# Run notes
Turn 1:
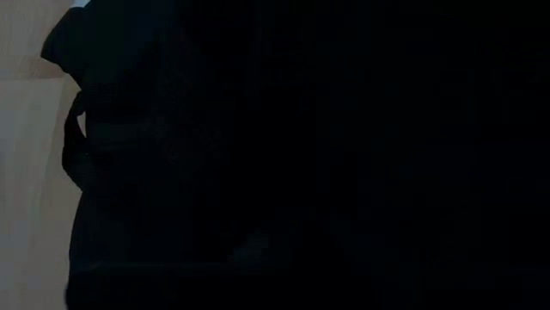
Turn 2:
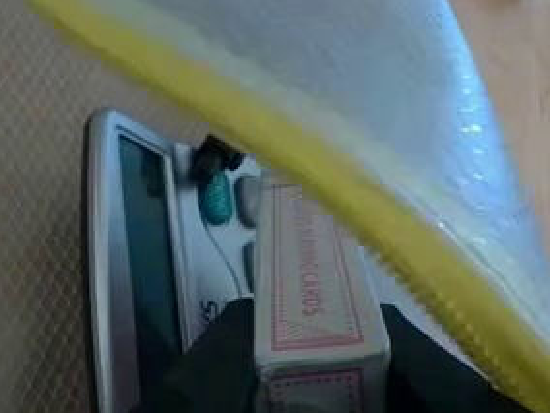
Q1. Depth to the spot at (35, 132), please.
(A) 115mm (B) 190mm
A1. (B) 190mm

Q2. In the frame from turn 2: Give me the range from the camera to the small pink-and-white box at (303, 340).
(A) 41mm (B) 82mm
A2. (B) 82mm

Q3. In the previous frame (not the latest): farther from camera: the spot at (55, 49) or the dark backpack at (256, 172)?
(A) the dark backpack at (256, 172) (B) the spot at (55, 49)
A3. (B) the spot at (55, 49)

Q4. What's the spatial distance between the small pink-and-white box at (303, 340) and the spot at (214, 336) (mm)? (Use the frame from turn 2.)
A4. 15mm.

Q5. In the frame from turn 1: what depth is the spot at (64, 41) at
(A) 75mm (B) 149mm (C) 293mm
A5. (B) 149mm

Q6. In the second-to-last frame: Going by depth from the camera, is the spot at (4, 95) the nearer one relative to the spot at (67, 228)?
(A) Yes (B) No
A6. (B) No

